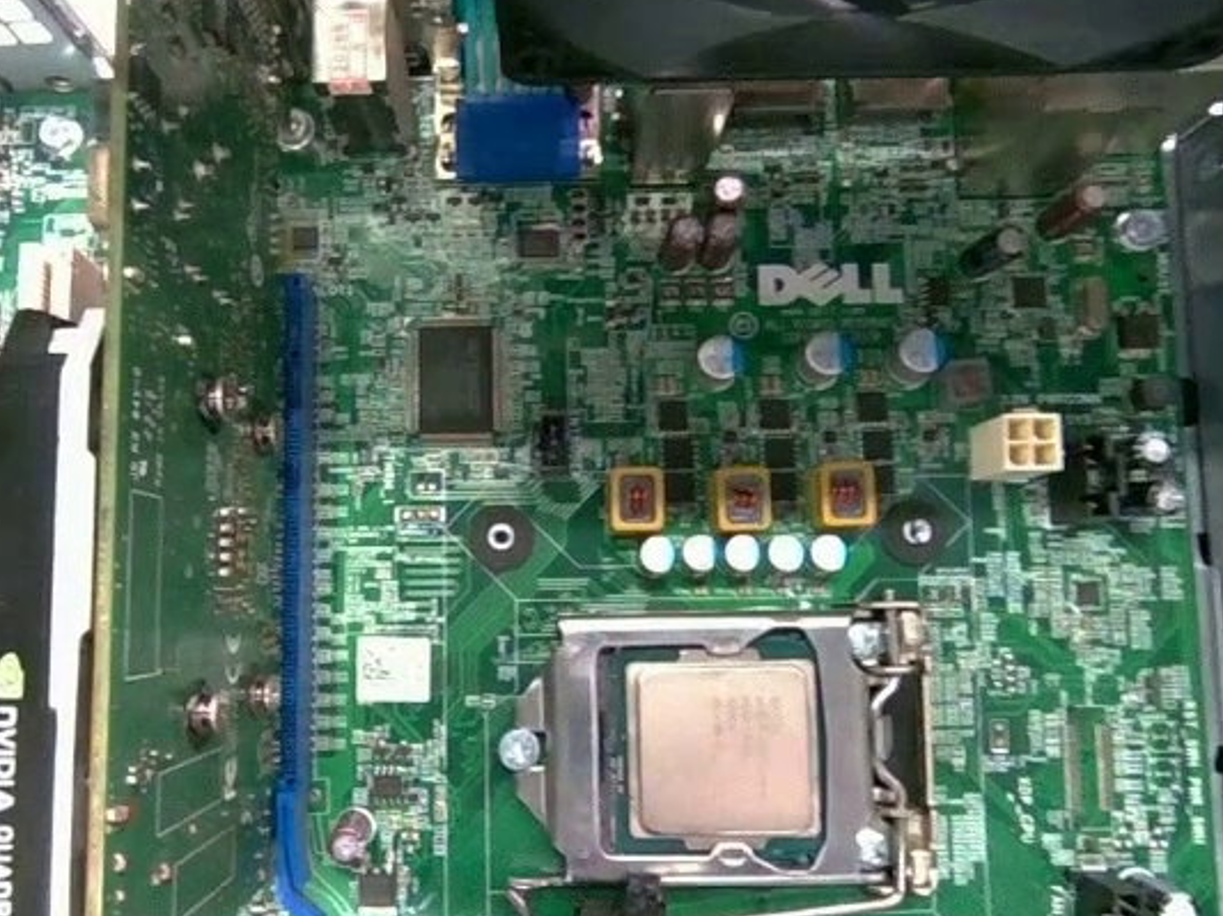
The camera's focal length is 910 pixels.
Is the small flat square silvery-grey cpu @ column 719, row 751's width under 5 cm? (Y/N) Y
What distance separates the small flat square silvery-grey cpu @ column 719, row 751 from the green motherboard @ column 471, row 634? 4.8 cm
